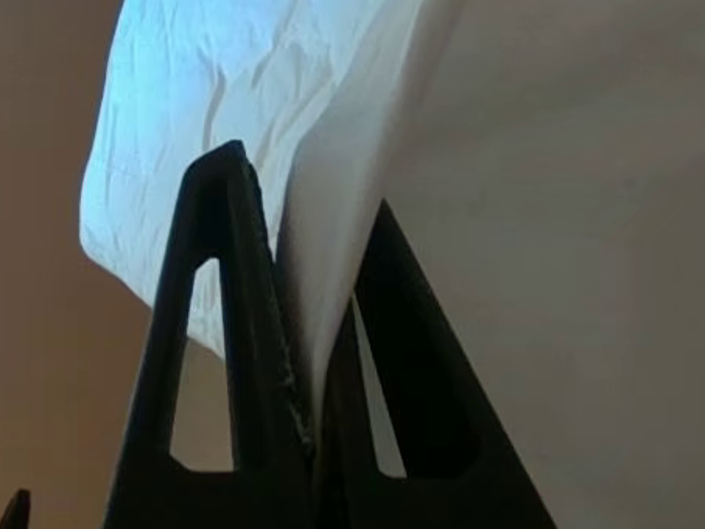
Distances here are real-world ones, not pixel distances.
Estimate the distance that separates the spot at (42, 151) and the spot at (22, 459). Answer: 0.7 m
Guess how far the spot at (117, 243) is from the lens. Answer: 1.3 m
Along the viewing direction, how far away is the spot at (268, 70)? Answer: 1.0 m
Distance from the spot at (131, 168) to the spot at (33, 36)? Answer: 1.1 m
